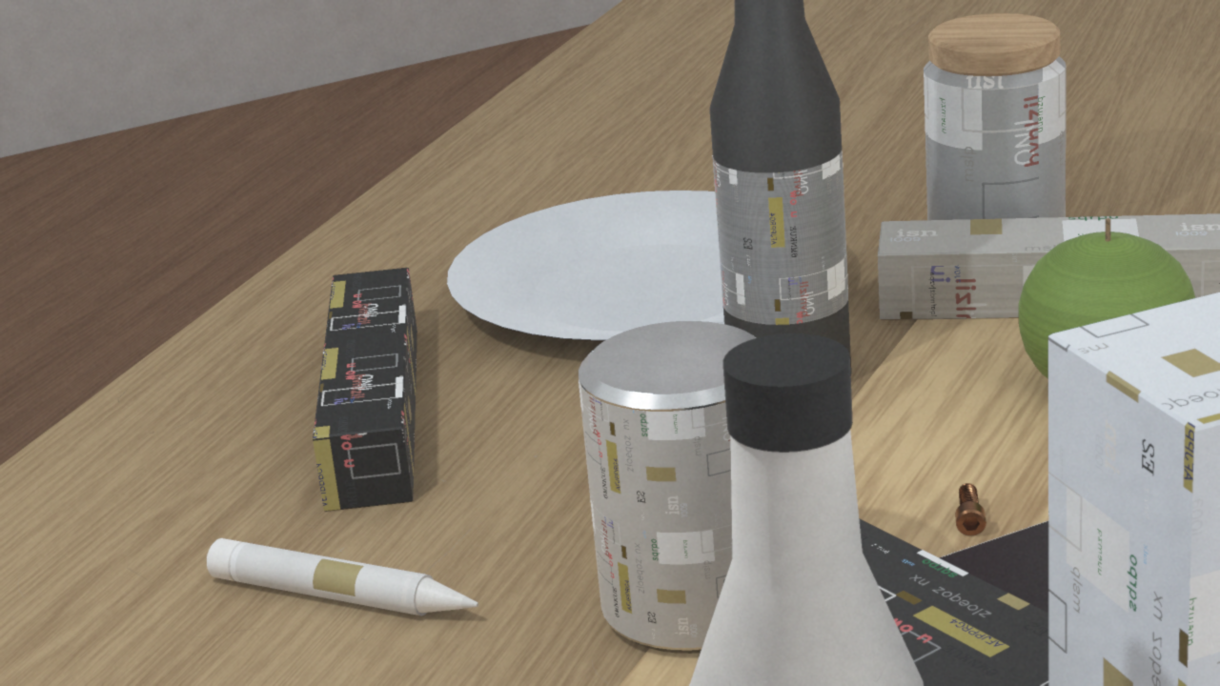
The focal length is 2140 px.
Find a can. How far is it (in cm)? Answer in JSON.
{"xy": [660, 478], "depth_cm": 78.3}
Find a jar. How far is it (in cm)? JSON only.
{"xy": [995, 119], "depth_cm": 109.5}
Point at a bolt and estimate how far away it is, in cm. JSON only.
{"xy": [969, 512], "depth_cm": 87.5}
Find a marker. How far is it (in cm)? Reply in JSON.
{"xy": [332, 578], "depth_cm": 86.8}
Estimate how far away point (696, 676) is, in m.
0.538
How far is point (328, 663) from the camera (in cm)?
83.4
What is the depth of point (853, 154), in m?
1.324
